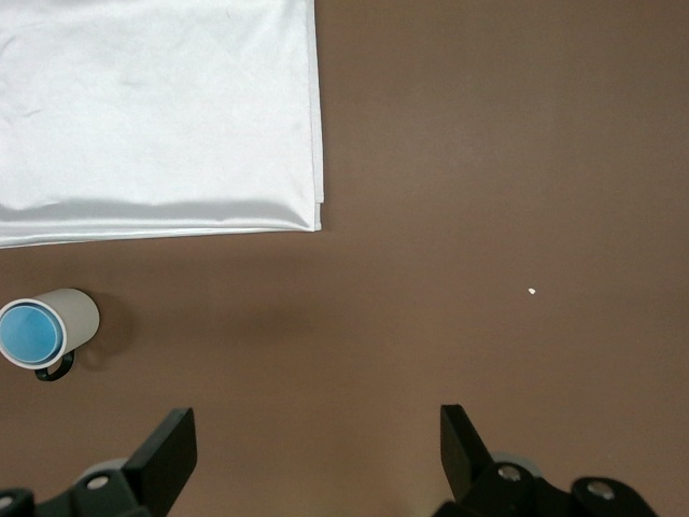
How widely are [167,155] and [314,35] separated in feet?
0.855

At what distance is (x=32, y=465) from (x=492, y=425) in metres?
0.714

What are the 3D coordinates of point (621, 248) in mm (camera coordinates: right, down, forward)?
(392, -17, 590)

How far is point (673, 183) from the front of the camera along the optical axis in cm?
57.6

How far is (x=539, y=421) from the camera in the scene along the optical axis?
2.046ft

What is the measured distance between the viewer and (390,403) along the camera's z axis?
622mm

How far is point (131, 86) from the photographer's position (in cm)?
56.8

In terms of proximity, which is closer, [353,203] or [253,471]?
[353,203]

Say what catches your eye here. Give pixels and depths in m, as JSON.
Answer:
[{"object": "mug", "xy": [68, 319], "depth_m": 0.531}, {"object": "blue cup", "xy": [27, 333], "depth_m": 0.511}]

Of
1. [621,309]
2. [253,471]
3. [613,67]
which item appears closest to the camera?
[613,67]

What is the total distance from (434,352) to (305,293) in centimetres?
20.9

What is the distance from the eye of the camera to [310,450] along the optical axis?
0.634 meters

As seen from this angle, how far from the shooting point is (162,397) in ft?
2.055

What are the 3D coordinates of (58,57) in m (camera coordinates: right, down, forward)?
(-0.395, -0.277, 0.565)

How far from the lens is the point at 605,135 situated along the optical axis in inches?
22.41

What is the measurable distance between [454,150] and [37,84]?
0.584 metres

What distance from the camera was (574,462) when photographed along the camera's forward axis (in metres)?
0.630

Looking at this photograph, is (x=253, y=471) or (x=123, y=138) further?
(x=253, y=471)
